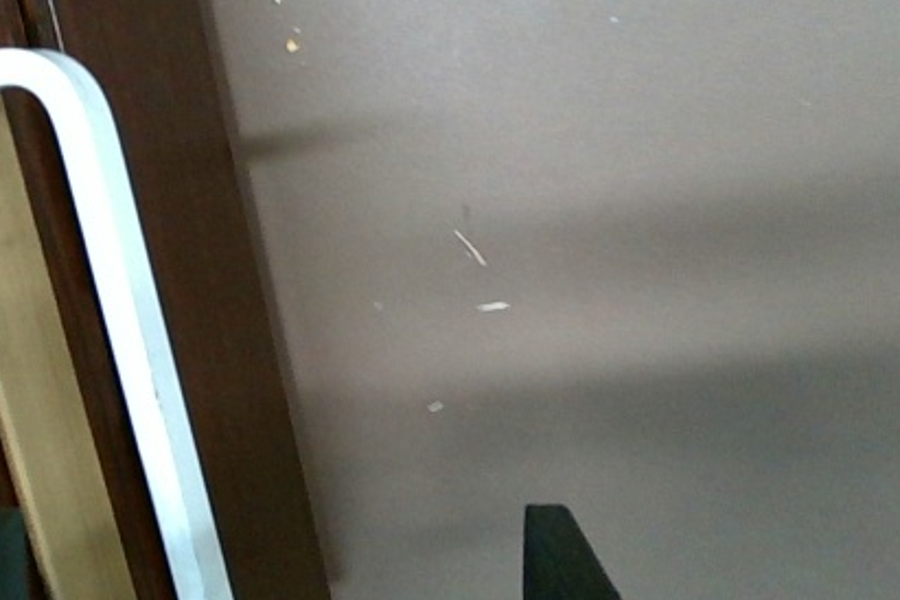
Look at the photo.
Q1. alignment move for the white handle at pixel (82, 119)? A rough figure will do. Spell it out.
A1. four centimetres to the left, eight centimetres up

